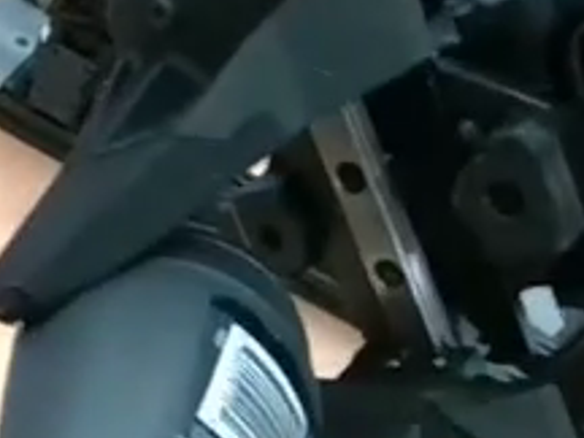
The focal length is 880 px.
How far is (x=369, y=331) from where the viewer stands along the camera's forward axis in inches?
7.20

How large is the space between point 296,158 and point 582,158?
5.0cm

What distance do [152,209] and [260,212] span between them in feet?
0.195

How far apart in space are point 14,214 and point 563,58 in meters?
0.366

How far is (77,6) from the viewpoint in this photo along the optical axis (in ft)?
1.652

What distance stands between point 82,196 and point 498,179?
0.238 feet

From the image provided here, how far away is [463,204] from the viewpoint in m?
0.161

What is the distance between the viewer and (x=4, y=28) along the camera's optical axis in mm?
550

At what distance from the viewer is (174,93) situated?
0.444 feet

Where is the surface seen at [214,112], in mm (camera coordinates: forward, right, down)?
(124, -11, -15)

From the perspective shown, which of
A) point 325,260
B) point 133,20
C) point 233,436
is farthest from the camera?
point 325,260

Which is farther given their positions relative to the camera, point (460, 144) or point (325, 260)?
point (325, 260)

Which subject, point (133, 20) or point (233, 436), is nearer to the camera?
point (233, 436)

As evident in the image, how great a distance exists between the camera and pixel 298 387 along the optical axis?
0.120 m

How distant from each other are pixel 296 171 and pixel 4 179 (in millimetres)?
343

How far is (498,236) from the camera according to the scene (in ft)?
0.528

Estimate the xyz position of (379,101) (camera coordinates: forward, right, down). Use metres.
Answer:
(0.161, 0.014, -0.020)

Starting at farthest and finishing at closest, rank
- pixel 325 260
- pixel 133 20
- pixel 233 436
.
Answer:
pixel 325 260 > pixel 133 20 > pixel 233 436

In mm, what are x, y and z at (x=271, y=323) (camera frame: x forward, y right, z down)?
(120, -3, 14)

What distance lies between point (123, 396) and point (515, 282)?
0.300 feet

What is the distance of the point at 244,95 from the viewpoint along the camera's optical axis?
0.416 ft

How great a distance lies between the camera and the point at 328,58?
0.131 m
